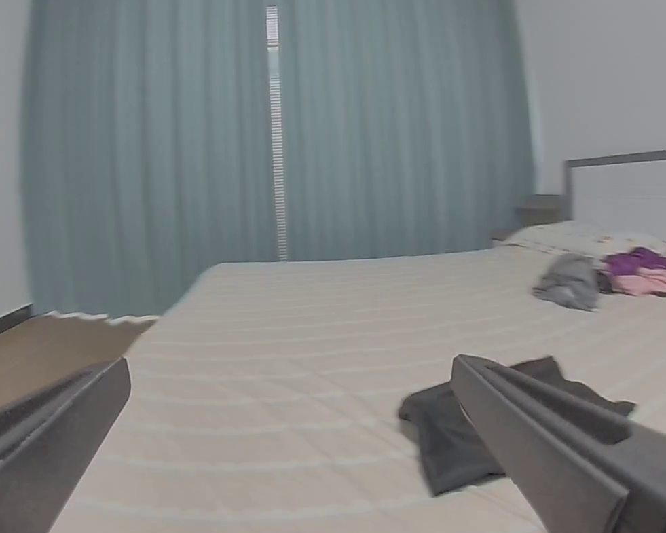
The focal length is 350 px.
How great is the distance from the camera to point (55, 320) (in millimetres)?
1798

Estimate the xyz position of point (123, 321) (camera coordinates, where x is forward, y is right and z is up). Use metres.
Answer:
(1.907, -1.237, -0.372)

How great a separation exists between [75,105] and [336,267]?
1.783 meters

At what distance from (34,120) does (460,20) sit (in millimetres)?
2790

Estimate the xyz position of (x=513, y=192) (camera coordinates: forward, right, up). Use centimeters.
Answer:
(217.6, 120.1, 44.6)

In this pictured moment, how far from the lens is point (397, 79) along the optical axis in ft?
6.095

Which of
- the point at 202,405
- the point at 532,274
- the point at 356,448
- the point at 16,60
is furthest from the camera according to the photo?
the point at 16,60

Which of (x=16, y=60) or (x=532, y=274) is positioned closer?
(x=532, y=274)

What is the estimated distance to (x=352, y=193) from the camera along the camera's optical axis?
6.429 ft

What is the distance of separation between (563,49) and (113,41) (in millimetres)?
2699

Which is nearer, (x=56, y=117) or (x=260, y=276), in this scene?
(x=260, y=276)

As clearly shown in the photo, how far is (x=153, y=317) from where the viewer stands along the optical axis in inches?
76.35

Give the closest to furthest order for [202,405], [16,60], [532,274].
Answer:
[202,405] → [532,274] → [16,60]

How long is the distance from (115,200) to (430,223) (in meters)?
1.855

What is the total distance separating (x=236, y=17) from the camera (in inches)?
64.14

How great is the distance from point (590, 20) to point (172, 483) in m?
2.415

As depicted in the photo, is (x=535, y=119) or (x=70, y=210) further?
(x=535, y=119)

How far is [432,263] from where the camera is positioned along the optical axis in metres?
1.562

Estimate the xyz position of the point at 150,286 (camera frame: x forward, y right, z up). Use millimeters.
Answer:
(1895, -1050, -148)

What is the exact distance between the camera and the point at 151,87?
164.3 cm

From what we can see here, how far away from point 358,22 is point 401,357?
6.250ft

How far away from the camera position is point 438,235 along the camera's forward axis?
2.102 m

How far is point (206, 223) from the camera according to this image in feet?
6.116
